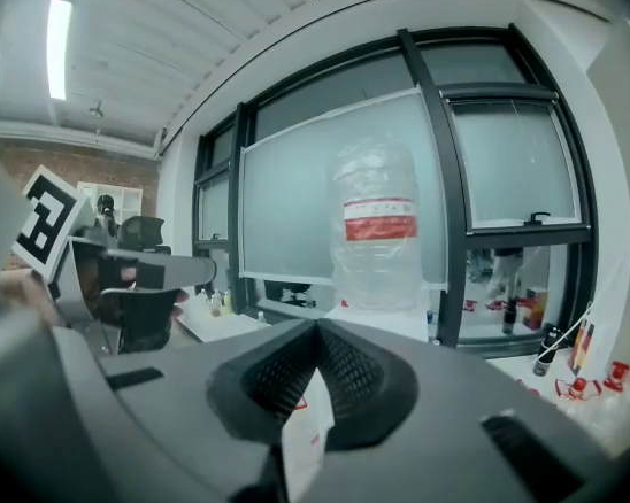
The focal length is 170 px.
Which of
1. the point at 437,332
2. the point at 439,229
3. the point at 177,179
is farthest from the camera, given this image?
the point at 177,179

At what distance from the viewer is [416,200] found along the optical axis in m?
0.403

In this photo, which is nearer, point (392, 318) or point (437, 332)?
point (392, 318)

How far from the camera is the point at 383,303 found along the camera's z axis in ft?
1.404

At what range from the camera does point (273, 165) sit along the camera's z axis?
1.301 m

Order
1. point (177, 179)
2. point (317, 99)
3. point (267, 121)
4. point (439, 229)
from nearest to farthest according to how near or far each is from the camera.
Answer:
point (439, 229) < point (317, 99) < point (267, 121) < point (177, 179)

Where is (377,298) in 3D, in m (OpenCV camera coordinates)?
(0.159, 0.120, 0.426)

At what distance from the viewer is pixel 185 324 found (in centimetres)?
144.5

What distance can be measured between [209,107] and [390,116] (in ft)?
6.238

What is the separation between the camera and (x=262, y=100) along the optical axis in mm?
1345

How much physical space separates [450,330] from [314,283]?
85.1cm

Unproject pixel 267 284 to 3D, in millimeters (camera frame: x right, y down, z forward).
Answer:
(-433, 303, 1547)

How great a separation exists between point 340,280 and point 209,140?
264.3cm

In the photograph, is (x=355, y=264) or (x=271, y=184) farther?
(x=271, y=184)

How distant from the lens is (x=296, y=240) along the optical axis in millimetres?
1244

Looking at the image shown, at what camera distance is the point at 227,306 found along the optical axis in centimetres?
154.2

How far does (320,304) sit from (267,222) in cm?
77.9

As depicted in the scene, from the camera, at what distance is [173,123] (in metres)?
1.694

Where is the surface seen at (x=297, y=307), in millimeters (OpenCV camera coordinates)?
(-146, 462, 1406)

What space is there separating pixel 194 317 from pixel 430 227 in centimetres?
212.5

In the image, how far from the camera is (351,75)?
0.955m

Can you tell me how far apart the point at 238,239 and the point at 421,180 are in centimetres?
150.4

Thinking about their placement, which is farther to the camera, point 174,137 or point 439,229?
point 174,137
